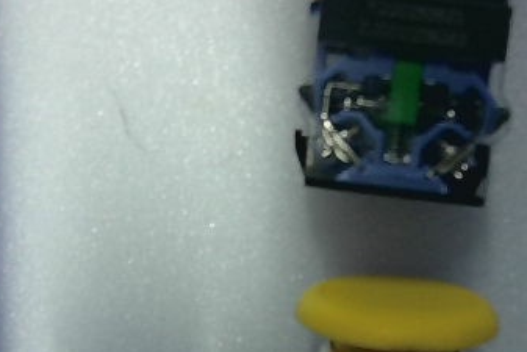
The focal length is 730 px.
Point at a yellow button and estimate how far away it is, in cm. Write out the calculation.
Position in the image: (407, 315)
Edges: (297, 314), (496, 314)
Size in pixels = 496 − 297 = 199 px
True size ≈ 4.1 cm
Depth = focal length × true size / size in pixels = 730 × 4.1 / 199 = 15.0 cm
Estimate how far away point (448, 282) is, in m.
0.16
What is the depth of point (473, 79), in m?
0.12
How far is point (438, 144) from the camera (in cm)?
12.7
